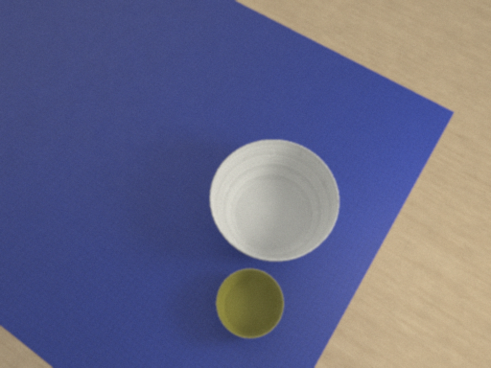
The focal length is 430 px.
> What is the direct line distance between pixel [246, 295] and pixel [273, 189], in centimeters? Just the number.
23.8
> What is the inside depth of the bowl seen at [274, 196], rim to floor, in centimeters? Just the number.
10.4
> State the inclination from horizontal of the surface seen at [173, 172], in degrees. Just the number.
0
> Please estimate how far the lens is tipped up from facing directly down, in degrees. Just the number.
23
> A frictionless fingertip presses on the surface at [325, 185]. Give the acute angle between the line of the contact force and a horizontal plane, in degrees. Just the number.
19
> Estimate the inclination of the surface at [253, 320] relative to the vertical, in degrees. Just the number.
90
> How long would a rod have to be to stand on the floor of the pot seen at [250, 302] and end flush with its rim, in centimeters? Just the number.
5.4
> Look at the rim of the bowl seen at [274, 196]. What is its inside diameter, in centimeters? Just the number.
24.8
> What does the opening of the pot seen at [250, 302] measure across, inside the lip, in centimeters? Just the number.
12.3
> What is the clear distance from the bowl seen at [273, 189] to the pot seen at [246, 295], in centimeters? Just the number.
2.3
